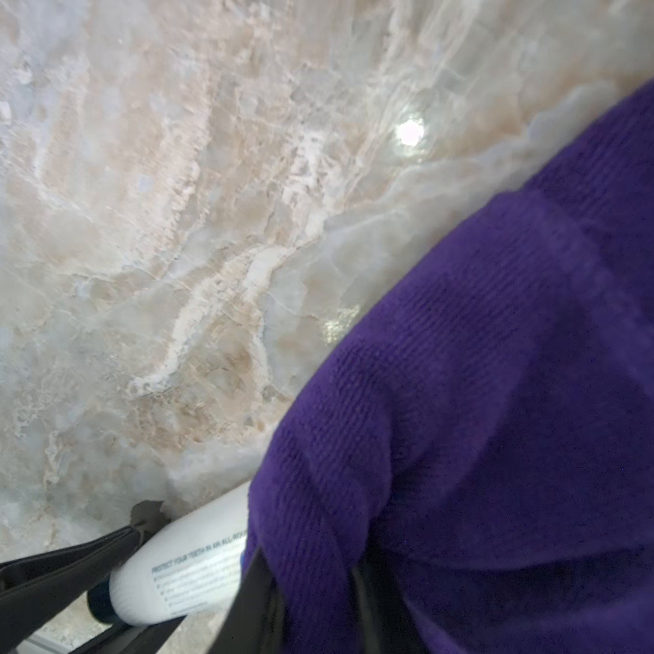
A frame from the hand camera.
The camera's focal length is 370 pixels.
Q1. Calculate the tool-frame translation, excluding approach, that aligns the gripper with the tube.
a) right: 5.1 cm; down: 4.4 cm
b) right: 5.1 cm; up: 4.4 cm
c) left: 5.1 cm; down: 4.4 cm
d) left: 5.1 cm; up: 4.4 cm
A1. c

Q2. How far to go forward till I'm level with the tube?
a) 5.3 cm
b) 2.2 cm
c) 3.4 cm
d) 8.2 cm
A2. b

